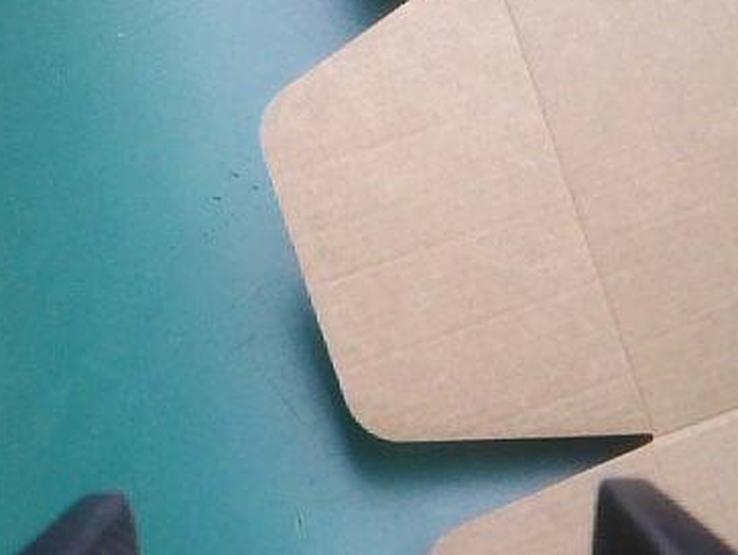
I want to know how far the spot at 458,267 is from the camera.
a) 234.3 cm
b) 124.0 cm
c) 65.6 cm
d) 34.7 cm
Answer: d) 34.7 cm
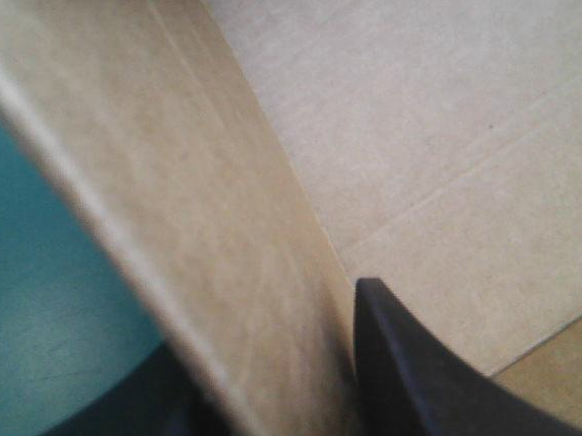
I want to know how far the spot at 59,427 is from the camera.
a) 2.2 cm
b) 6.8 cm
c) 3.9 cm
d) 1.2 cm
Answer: b) 6.8 cm
